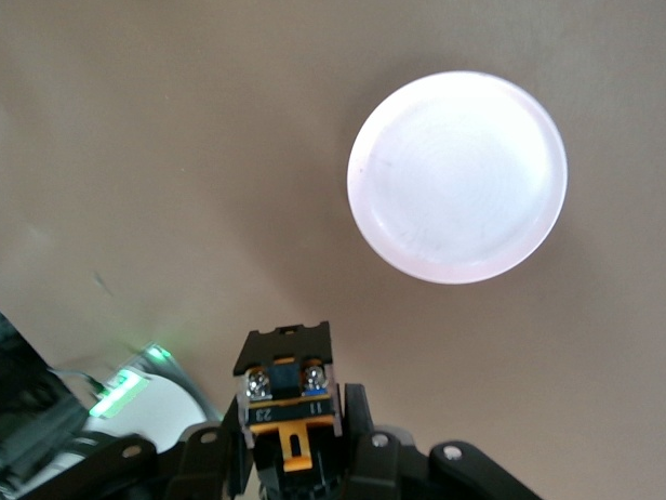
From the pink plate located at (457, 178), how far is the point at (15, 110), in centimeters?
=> Somewhere around 55.5 centimeters.
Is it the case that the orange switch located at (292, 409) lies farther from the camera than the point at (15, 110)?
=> no
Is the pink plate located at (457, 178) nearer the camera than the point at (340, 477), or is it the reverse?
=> The point at (340, 477), it seems.
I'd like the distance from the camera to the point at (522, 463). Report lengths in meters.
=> I'd say 0.452 meters.
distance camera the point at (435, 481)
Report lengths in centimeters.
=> It's roughly 10.5 centimeters from the lens.
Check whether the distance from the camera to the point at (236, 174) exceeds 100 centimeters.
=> no
